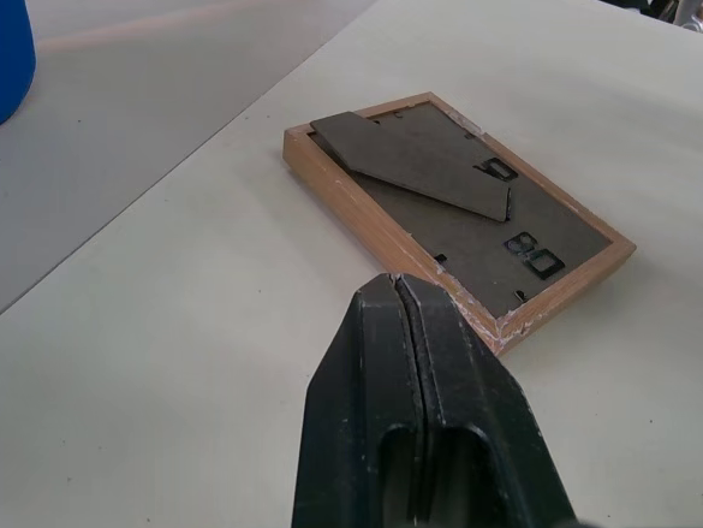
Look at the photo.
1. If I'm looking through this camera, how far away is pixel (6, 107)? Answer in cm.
~24.9 centimeters.
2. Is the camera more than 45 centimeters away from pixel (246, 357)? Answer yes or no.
No.
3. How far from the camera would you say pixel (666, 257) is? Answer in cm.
~27.6 centimeters.
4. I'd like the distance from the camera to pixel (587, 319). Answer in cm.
~23.4 centimeters.
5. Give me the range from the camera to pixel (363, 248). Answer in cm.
~23.8 centimeters.
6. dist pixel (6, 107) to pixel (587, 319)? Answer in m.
~0.320 meters.
